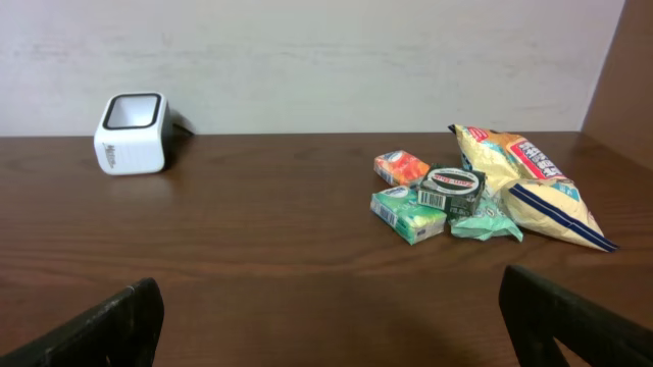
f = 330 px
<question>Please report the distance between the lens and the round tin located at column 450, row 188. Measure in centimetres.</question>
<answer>It's about 36.6 centimetres away.</answer>
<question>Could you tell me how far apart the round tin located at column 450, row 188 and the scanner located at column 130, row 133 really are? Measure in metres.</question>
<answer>0.410 metres</answer>
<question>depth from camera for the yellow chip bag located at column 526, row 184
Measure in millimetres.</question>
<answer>About 346 millimetres.</answer>
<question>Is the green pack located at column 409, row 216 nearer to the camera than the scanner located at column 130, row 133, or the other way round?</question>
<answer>The green pack is nearer the lens.</answer>
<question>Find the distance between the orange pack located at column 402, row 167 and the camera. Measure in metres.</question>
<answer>0.453 metres.</answer>
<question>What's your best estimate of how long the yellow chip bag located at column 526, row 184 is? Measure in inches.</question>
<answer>Estimated 7.7 inches.</answer>
